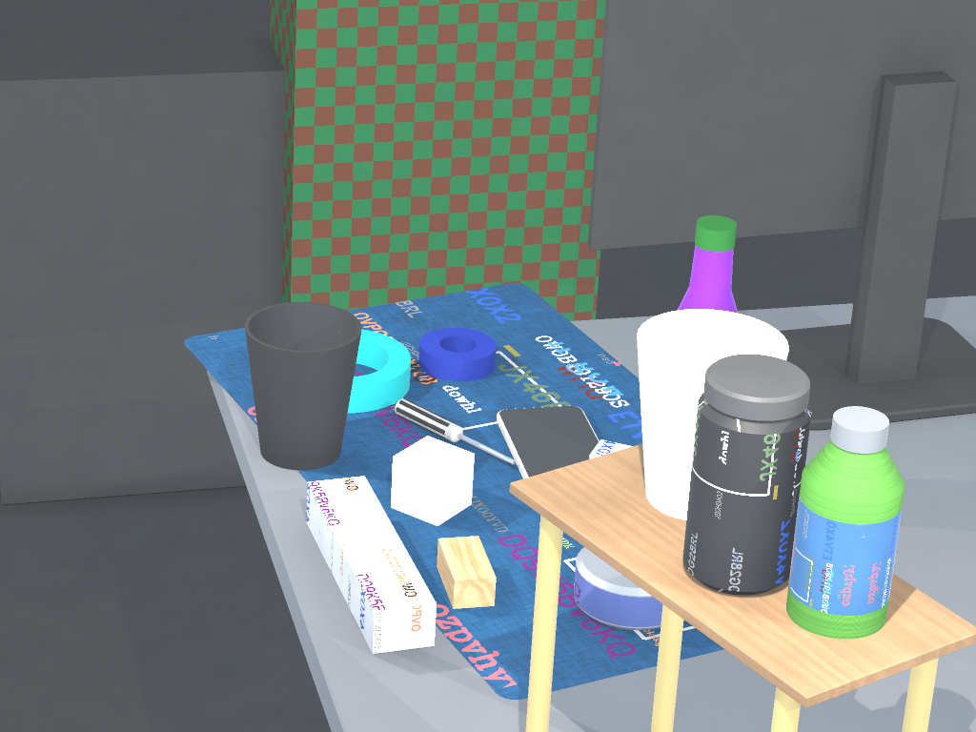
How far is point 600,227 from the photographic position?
2.089m

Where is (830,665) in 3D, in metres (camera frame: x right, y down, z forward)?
(0.184, 0.161, 1.392)

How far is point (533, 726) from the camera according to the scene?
161.0cm

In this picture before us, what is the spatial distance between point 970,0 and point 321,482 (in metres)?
0.663

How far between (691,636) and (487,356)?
1.400 feet

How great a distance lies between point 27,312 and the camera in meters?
3.389

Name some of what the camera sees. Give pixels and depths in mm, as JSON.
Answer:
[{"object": "box", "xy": [371, 565], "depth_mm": 1843}]

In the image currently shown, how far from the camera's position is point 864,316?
2.179m

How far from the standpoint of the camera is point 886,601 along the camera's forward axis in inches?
56.07

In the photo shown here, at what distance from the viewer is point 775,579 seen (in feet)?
4.752

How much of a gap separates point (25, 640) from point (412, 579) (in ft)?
4.896

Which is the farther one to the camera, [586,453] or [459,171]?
[459,171]

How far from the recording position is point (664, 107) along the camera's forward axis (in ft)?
6.754

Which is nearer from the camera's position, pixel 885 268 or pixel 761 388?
pixel 761 388

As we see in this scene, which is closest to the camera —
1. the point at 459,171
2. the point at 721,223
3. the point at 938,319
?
the point at 721,223

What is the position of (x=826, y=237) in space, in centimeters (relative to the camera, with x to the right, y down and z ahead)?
(58.7, -22.2, 448.8)

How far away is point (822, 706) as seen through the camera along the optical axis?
1.777m

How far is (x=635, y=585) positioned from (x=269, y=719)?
132.6 centimetres
